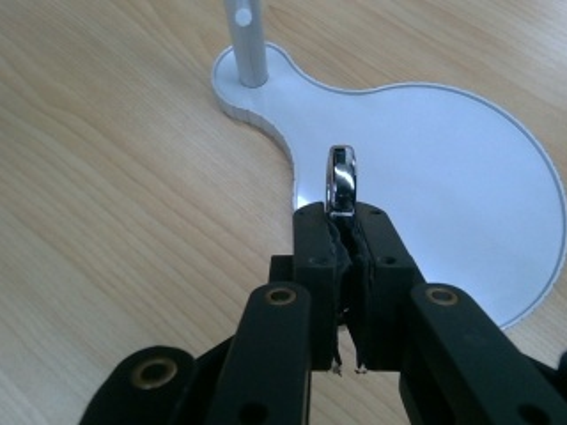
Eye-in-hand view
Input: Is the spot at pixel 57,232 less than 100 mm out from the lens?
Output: no
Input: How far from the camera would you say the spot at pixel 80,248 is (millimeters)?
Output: 247 mm
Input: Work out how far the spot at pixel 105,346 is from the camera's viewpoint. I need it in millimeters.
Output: 228 mm
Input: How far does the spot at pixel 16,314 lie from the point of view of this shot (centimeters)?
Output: 23.7 cm
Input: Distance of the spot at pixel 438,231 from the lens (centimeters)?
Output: 22.7 cm
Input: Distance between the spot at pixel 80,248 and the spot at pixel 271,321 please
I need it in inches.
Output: 8.7 in
